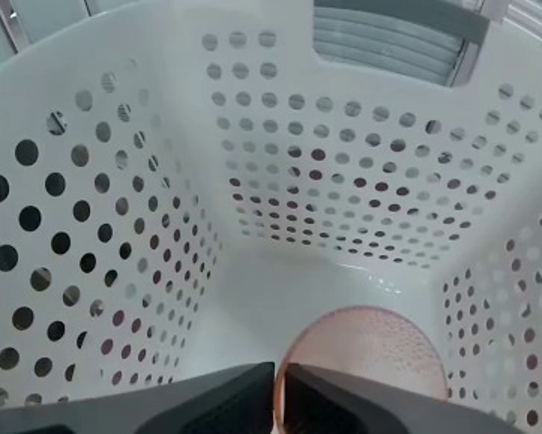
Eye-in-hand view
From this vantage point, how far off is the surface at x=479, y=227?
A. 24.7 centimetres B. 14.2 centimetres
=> B
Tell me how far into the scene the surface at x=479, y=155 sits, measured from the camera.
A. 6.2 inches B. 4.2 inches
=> B
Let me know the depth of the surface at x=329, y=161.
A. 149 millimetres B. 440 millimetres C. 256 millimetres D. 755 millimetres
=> A
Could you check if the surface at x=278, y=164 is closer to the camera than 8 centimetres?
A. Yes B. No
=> B
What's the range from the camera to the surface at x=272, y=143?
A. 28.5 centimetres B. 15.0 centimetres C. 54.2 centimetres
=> B
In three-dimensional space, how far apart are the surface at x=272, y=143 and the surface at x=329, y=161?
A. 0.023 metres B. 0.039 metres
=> B
